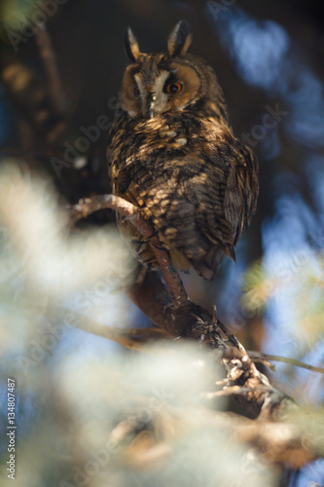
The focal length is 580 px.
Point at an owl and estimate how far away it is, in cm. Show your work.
Pixel: (180, 157)
Endpoints: (129, 28), (205, 278)
Apparent size = sqrt((205 - 129)^2 + (278 - 28)^2) = 261 px
Real size: about 34.0 cm
Distance from the camera = focal length * real size / apparent size = 580 * 34.0 / 261 = 75.6 cm
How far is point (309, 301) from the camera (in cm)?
71.6
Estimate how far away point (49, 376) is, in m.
0.648
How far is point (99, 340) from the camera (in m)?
0.722
